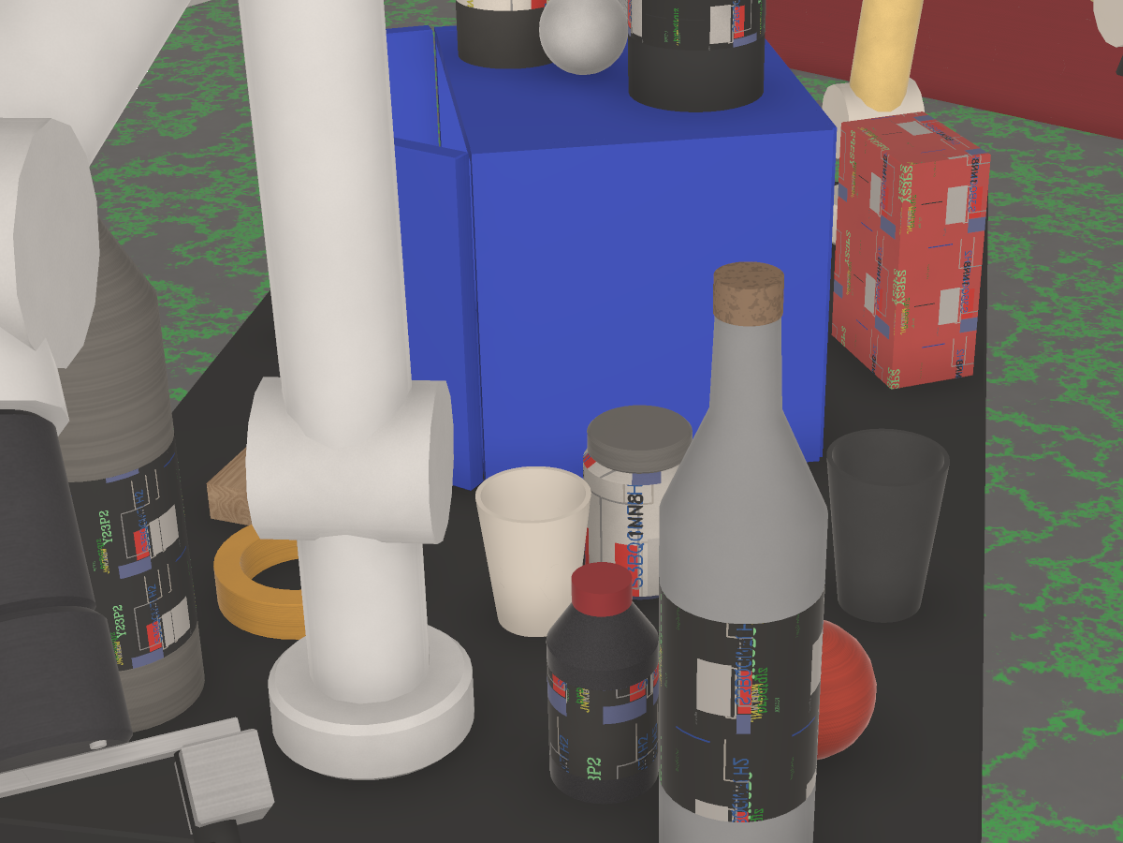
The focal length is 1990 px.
### The box at [909, 247] vs the bottle at [741, 595]: is the first one farther from the camera? Reply YES or NO.
YES.

### The spot at [945, 264] vs the jar at [631, 487]: is the first one farther from the camera? Reply YES or NO.
YES.

### The spot at [785, 496] vs the spot at [453, 340]: is the first one farther from the camera? Reply YES or NO.
NO.

### The spot at [525, 628] vs the spot at [678, 566]: is the first one farther from the camera? Reply YES or NO.
YES.

### Find the real distance, not the image one, between the jar at [631, 487] and the box at [909, 247]. I need it in cm. Digits only.
34.4

### how far is it the bottle at [741, 595] to the spot at [678, 566]
I need it in cm. Digits only.
3.1

### what depth is the spot at [504, 635] at
I need it in cm. Digits only.
114.7

